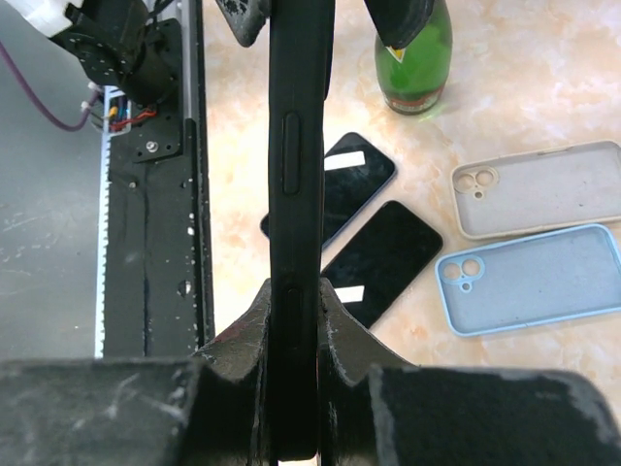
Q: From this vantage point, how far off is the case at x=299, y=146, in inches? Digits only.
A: 3.3
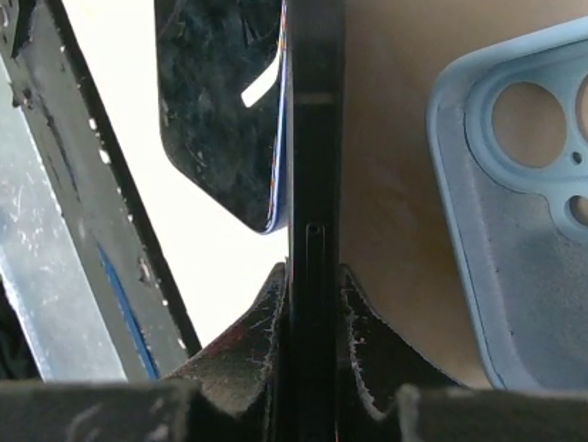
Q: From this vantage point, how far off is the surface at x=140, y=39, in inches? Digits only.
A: 8.9
